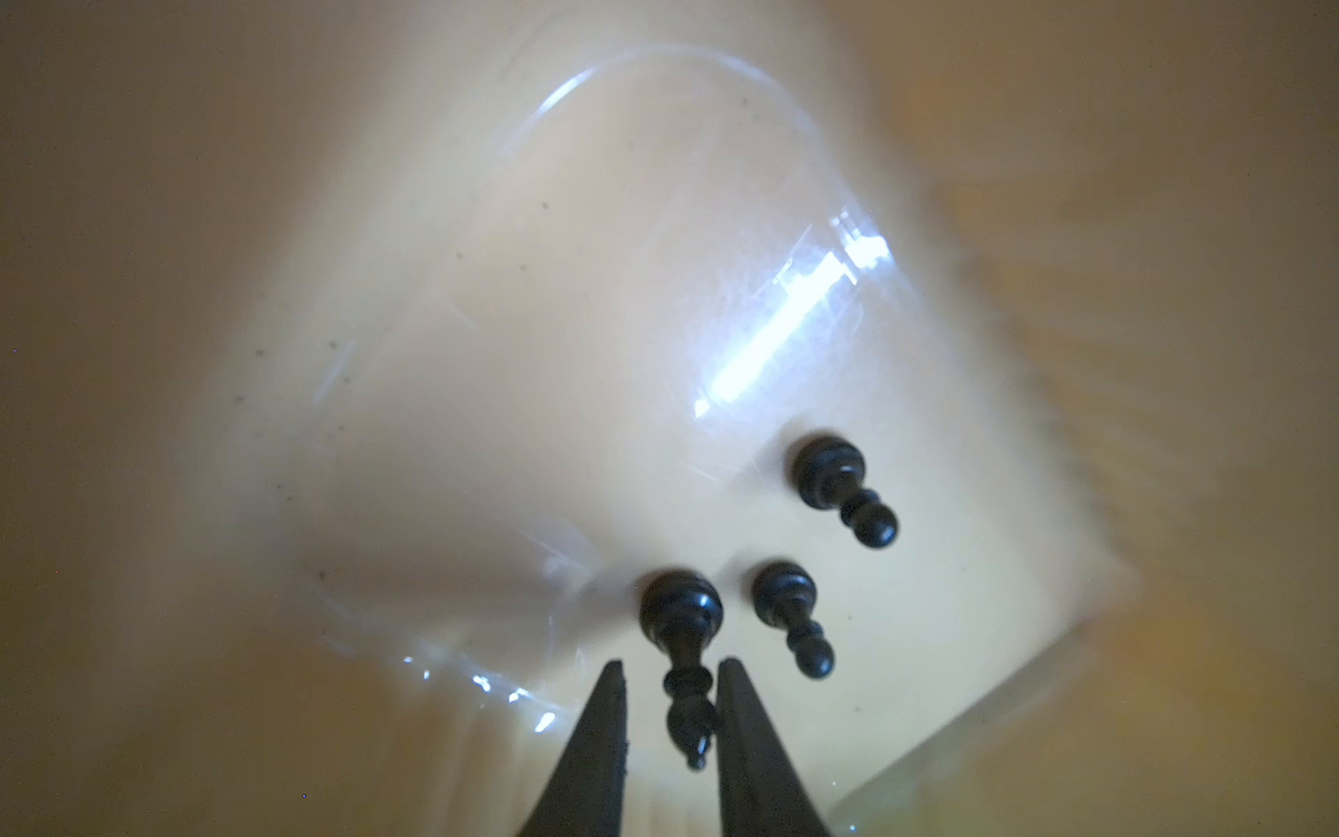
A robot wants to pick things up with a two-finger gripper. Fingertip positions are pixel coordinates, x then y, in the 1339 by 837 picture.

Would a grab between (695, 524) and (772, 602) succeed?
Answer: No

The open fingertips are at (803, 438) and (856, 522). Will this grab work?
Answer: Yes

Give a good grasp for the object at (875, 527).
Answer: [[768, 544], [905, 419]]

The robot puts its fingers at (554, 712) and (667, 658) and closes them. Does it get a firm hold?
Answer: No

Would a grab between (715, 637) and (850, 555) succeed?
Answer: Yes

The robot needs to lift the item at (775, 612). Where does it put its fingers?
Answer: [[724, 624], [845, 572]]

